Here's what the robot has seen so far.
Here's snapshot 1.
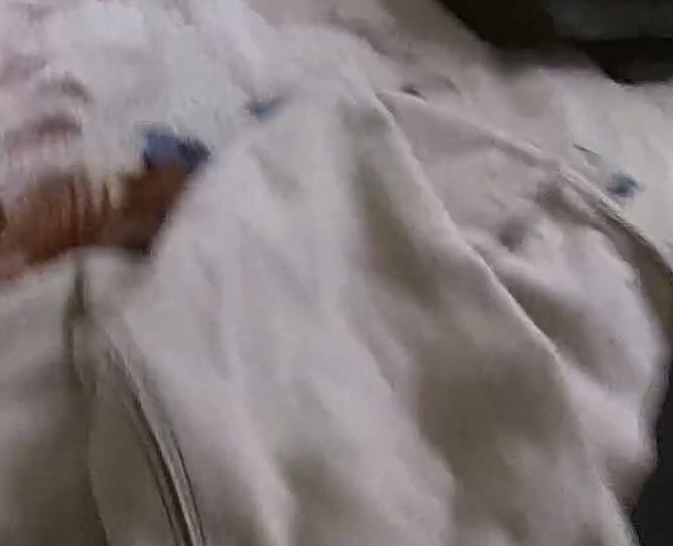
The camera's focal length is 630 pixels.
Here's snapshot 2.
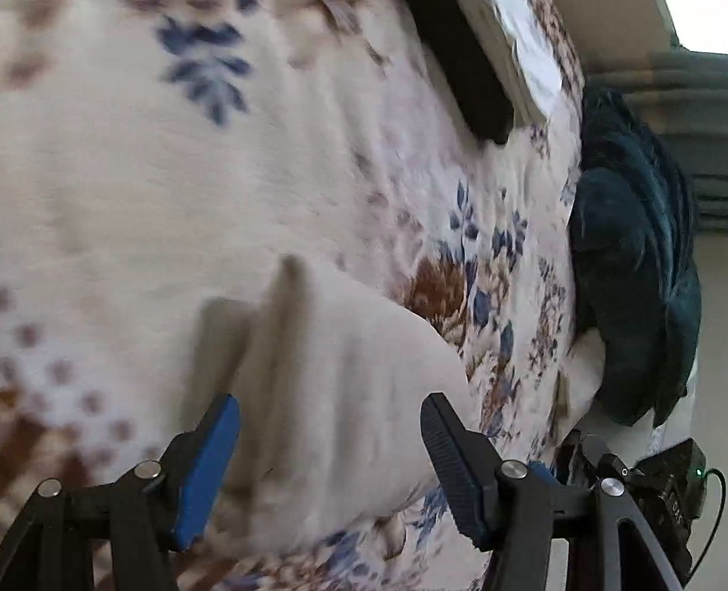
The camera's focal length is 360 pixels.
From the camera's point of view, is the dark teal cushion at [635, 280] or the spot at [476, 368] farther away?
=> The dark teal cushion at [635, 280].
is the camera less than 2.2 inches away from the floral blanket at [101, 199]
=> No.
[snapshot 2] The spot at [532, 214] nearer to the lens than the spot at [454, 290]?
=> No.
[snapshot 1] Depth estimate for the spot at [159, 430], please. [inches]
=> 4.9 inches.
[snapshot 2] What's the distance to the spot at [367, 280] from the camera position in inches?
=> 10.4 inches.
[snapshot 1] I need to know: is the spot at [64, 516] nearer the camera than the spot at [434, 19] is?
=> Yes.
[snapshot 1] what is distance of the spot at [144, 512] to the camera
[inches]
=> 4.8 inches.
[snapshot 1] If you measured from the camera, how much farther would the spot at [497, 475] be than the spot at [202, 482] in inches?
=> 1.3 inches.
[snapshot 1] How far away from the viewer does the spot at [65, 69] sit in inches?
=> 7.3 inches.
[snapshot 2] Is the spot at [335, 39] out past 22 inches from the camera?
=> No.
